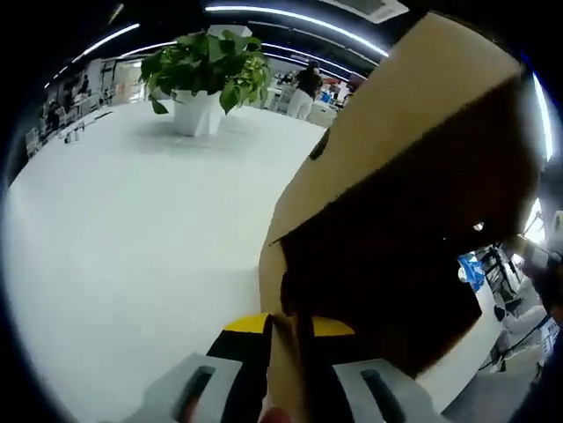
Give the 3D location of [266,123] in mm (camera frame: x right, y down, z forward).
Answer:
(-90, -410, 632)

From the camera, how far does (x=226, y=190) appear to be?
287 mm

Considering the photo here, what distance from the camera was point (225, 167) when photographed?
0.333 m

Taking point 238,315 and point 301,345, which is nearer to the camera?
point 301,345

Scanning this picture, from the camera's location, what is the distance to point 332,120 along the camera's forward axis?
2531mm

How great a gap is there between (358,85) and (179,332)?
346.0 centimetres

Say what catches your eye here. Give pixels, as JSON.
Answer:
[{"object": "box lid", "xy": [413, 123]}]

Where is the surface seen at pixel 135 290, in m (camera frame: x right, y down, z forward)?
(-0.162, 0.064, 0.136)

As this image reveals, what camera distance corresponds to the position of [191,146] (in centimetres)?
35.7

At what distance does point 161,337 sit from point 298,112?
282.0 cm

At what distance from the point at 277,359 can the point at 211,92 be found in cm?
48.2

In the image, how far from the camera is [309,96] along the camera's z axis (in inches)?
82.35

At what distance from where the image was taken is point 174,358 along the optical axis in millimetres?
112

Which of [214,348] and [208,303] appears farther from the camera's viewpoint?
[208,303]

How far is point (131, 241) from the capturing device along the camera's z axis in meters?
0.169

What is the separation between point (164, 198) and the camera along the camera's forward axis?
0.232 metres

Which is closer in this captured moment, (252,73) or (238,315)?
(238,315)

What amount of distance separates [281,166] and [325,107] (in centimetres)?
269.9
